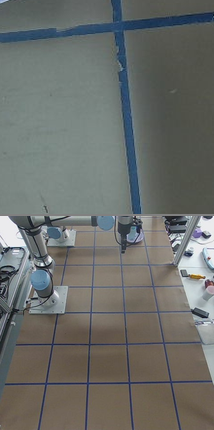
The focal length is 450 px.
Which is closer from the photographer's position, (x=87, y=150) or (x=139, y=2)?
(x=139, y=2)

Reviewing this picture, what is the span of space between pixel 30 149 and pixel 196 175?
0.19 m

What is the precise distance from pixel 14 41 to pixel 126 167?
0.18 m

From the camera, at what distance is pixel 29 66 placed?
19.24 inches

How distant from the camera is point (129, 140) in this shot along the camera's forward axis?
0.50m

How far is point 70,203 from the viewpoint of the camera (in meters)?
0.52

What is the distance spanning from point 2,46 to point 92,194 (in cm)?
19.0

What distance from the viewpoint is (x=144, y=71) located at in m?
0.48

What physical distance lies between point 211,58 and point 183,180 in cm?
14.0

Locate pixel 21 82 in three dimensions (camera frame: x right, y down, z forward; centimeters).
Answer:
(-9.1, -2.6, 49.2)

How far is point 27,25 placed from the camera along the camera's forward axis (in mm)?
480

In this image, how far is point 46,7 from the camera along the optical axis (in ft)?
1.56

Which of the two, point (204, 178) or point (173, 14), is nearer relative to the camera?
point (173, 14)

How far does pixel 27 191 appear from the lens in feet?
1.69

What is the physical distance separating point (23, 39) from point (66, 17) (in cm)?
5.1

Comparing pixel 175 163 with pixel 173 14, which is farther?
pixel 175 163

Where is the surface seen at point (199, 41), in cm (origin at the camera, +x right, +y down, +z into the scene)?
(9.7, -6.9, 47.5)

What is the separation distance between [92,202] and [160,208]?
78 millimetres

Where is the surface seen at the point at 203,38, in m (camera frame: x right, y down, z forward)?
(0.102, -0.072, 0.474)

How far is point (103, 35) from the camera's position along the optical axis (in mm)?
479

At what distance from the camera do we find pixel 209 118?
48.9 cm
